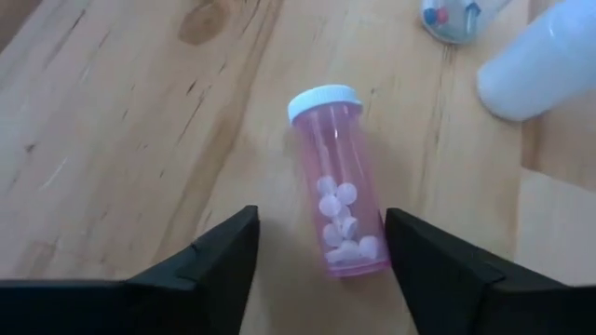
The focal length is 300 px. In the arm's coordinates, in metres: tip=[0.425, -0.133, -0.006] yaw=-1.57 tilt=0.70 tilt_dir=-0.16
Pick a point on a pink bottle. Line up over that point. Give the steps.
Pink bottle: at (337, 216)
Going straight down, the gripper lands at: (327, 222)
Error right in the picture ≈ 0.002 m
Error up in the picture ≈ 0.001 m
Picture right, in the arm's axes = (cos(yaw), sin(yaw)) = (cos(-1.57), sin(-1.57)) = (0.001, -1.000)
Picture up, in the arm's axes = (-sin(yaw), cos(yaw)) = (1.000, 0.001)
Move = error right × picture right + error up × picture up = 0.002 × (0.001, -1.000) + 0.001 × (1.000, 0.001) = (0.001, -0.002) m
Target = tip + move = (0.425, -0.133) + (0.001, -0.002) = (0.426, -0.135) m
Distance to move = √(0.001² + (-0.002)²) = 0.002 m
Lined up already (within 0.02 m)? 0.002 < 0.02, so yes
